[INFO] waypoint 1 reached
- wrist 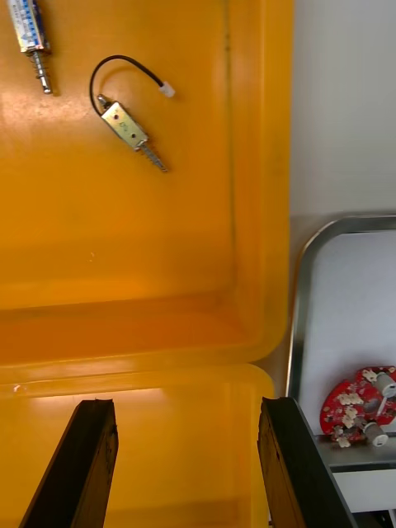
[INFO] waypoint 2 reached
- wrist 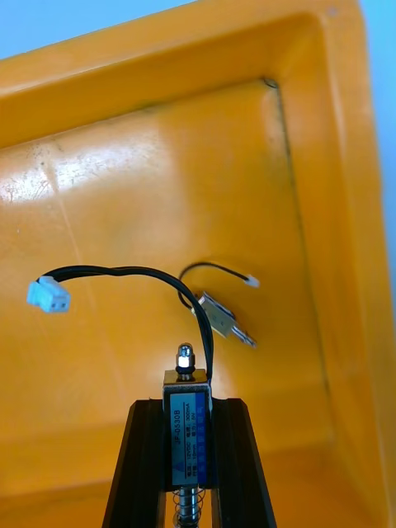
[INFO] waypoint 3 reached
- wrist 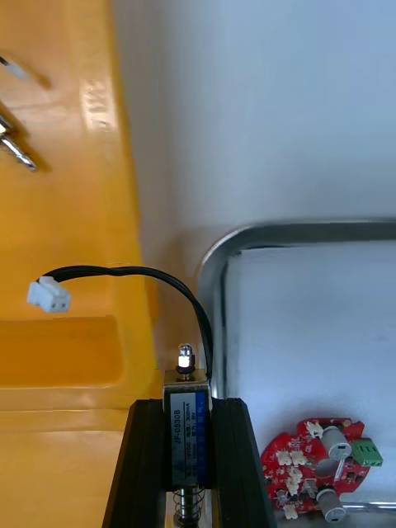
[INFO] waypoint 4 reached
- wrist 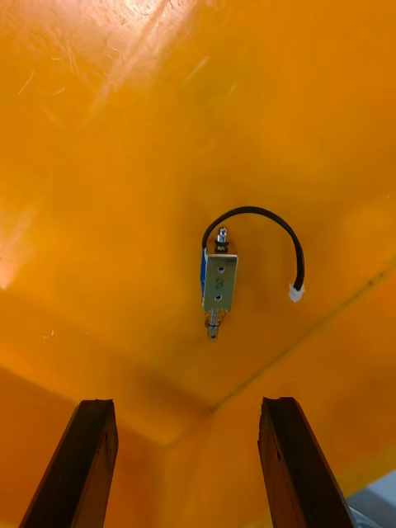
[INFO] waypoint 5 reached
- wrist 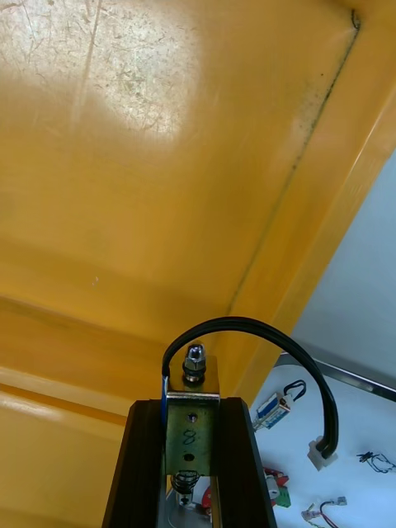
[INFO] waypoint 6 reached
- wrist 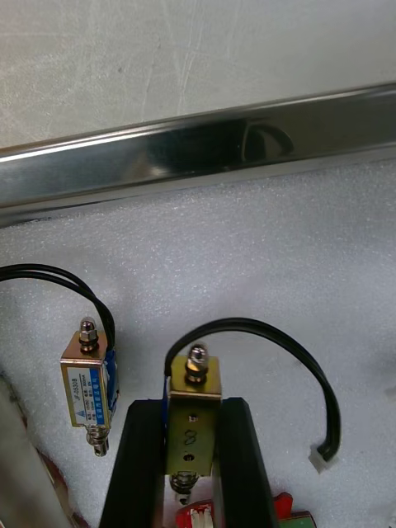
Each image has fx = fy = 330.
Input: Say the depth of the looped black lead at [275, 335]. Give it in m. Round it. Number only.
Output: 0.11
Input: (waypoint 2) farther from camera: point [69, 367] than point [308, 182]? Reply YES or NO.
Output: YES
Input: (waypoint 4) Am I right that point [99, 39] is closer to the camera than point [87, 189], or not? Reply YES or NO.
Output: YES
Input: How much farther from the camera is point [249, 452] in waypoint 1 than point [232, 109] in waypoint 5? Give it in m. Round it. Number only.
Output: 0.05
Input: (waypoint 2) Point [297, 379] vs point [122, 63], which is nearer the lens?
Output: point [122, 63]
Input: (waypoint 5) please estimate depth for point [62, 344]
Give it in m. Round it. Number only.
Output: 0.25
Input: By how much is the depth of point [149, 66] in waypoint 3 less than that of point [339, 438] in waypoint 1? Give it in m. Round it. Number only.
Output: 0.14
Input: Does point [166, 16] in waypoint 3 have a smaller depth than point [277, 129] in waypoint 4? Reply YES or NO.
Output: NO
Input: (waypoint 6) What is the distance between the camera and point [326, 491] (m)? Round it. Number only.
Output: 0.15
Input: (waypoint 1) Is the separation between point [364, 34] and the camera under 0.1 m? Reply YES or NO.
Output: NO
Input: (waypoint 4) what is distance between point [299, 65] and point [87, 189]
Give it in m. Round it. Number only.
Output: 0.10
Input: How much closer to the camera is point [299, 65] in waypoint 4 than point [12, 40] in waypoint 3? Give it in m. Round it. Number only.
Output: 0.06
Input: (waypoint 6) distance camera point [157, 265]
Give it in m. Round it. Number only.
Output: 0.11
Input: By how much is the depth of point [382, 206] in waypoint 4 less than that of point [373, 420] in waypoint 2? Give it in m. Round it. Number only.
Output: 0.03
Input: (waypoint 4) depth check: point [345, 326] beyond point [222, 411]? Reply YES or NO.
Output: NO
